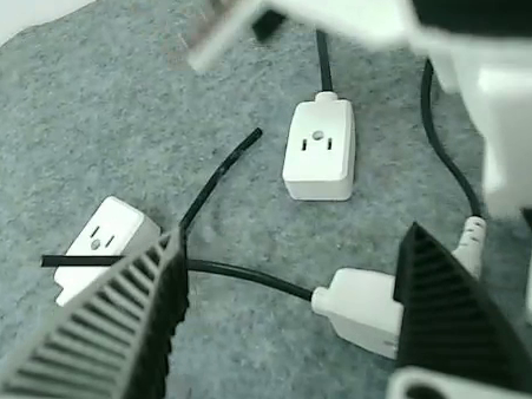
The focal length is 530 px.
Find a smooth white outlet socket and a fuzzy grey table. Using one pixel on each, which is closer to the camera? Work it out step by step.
Smooth white outlet socket: at (320, 148), depth ≈ 24.7 cm
Fuzzy grey table: at (8, 135), depth ≈ 37.3 cm
Compare the depths: 24.7 < 37.3
Closer to the camera: smooth white outlet socket
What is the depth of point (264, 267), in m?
0.24
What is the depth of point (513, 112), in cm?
9.4
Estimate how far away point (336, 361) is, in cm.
20.6
